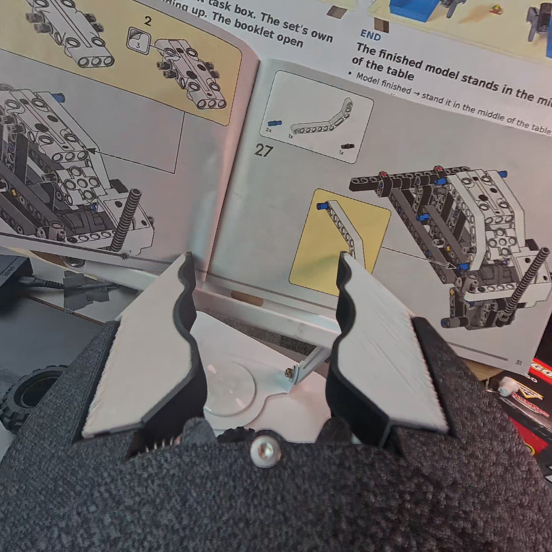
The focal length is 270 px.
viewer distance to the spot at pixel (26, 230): 5.0 in
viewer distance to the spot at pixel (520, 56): 5.7 in
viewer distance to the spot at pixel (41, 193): 5.0 in
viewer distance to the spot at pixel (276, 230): 5.8 in
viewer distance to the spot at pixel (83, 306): 12.7 in
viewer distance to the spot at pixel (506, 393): 6.4 in
